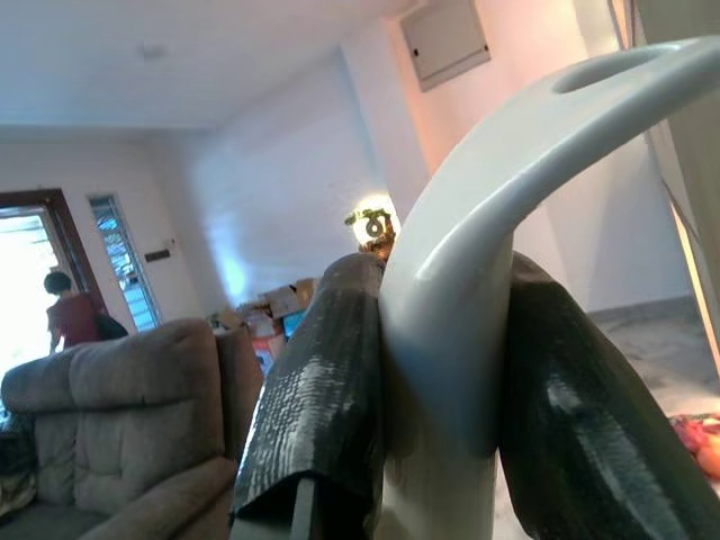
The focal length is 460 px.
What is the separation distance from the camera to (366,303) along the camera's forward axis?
0.232ft

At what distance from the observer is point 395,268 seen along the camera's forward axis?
0.227 ft

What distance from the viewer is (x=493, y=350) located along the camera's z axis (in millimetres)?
66

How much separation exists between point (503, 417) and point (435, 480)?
1.8 centimetres

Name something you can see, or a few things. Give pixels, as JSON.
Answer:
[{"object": "person", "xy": [77, 317]}]

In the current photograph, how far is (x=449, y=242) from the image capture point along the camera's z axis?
6.0 cm

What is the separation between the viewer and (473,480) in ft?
0.246

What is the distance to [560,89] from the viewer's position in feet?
0.219

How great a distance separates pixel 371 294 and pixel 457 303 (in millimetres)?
16

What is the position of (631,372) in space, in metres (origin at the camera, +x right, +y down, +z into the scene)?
(0.038, 0.015, 0.063)

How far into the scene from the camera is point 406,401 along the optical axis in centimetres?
6.9

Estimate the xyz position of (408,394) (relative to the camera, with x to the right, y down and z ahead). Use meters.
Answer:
(0.007, 0.020, 0.069)

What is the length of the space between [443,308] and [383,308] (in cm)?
1.1

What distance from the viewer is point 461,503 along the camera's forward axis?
7.7 centimetres
